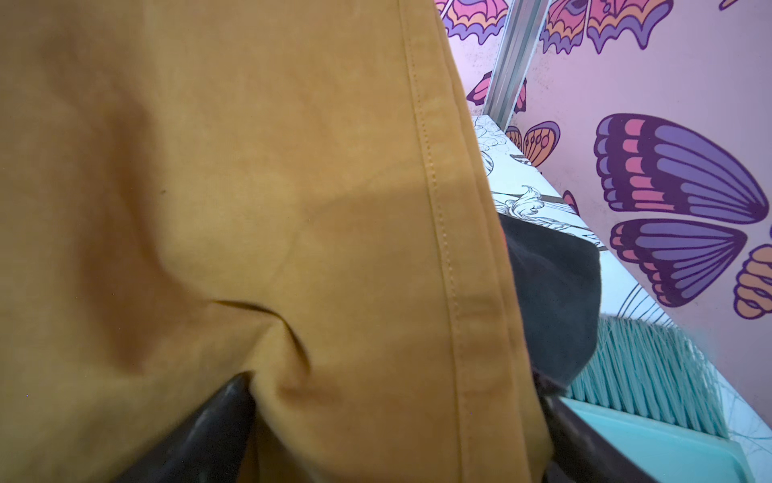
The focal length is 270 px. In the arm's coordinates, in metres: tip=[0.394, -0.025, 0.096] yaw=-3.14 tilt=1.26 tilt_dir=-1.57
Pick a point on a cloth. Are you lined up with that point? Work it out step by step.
Cloth: pixel (247, 215)
Spot straight below the gripper: (381, 446)
Offset right in the picture ≈ -0.043 m
Offset up in the picture ≈ 0.033 m
Picture right, in the arm's axes = (cos(yaw), sin(yaw)) = (cos(-3.14), sin(-3.14)) = (-1.000, -0.002)
Picture up, in the arm's axes = (-sin(yaw), cos(yaw)) = (0.002, -1.000)
Move = offset right × picture right + offset up × picture up = -0.043 × (-1.000, -0.002) + 0.033 × (0.002, -1.000) = (0.043, -0.033) m
Target = tip + move = (0.394, -0.025) + (0.043, -0.033) = (0.437, -0.058) m
Length of the move = √(0.043² + (-0.033)²) = 0.054 m
Lined up (within 0.02 m)? 0.054 ≥ 0.02, so no
